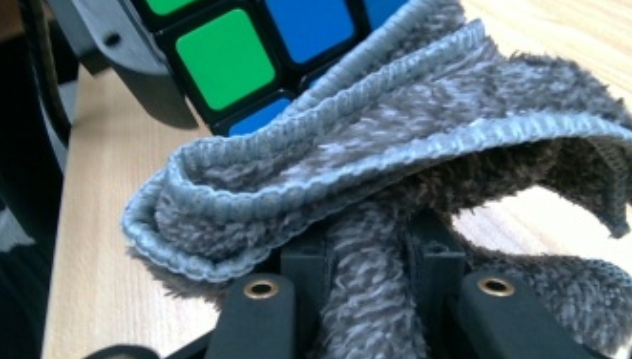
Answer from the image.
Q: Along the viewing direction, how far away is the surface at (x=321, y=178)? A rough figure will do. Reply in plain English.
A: The surface at (x=321, y=178) sits 8 centimetres from the camera.
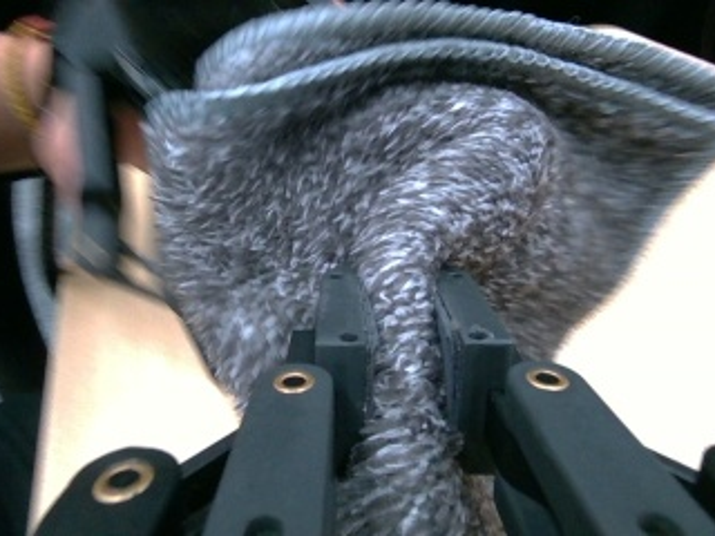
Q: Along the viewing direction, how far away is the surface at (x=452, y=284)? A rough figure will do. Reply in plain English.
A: The surface at (x=452, y=284) sits 9 centimetres from the camera.
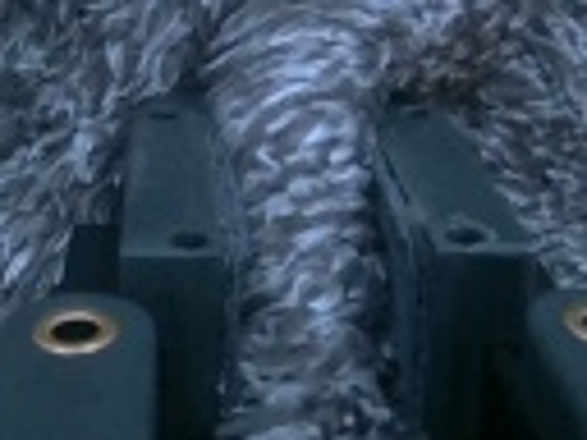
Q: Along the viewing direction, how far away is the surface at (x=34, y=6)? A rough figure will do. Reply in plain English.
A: The surface at (x=34, y=6) sits 9 centimetres from the camera.
